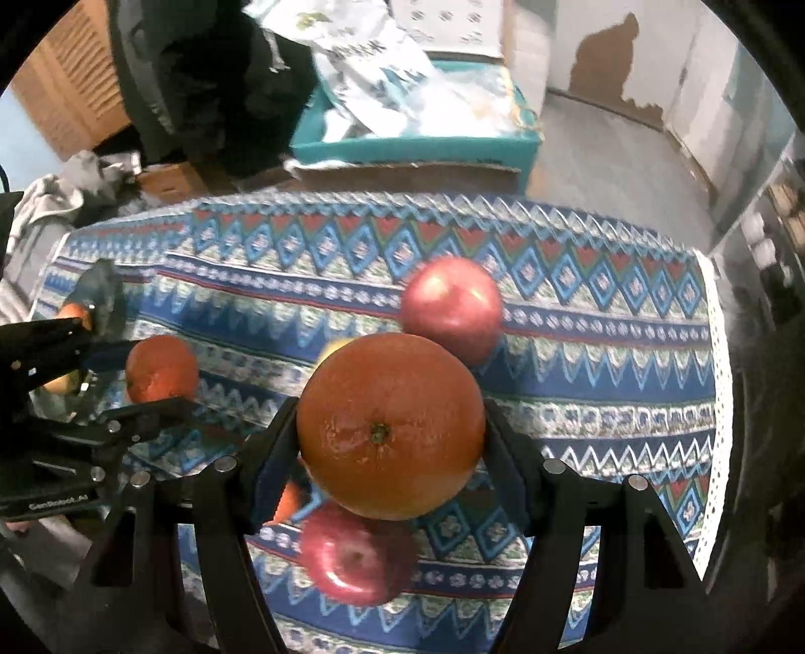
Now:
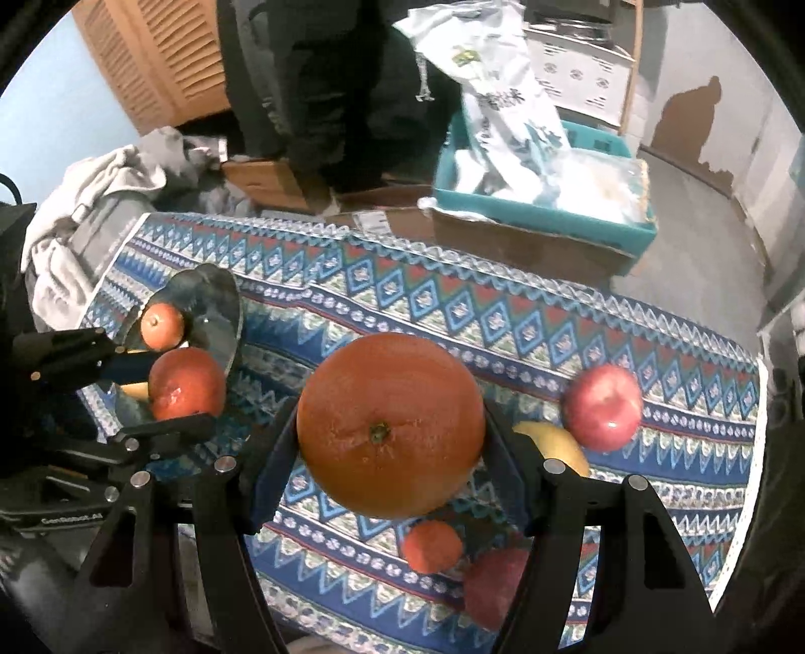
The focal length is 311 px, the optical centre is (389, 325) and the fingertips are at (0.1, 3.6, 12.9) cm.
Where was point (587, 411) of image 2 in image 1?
[422, 311]
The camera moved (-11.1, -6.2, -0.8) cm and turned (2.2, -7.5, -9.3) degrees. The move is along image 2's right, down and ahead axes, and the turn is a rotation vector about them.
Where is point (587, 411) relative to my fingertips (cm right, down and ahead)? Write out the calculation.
In image 1: (422, 311)
Lens distortion: too large to triangulate
Depth by eye ≈ 19.7 cm
Right of the camera ≈ 15.2 cm
Down from the camera ≈ 6.6 cm
Offset = (right, down, depth) − fingertips = (15.2, 6.6, 19.7) − (0.1, 3.6, 12.9) = (15.1, 3.0, 6.8) cm
Would the fingertips close on that exact spot? no
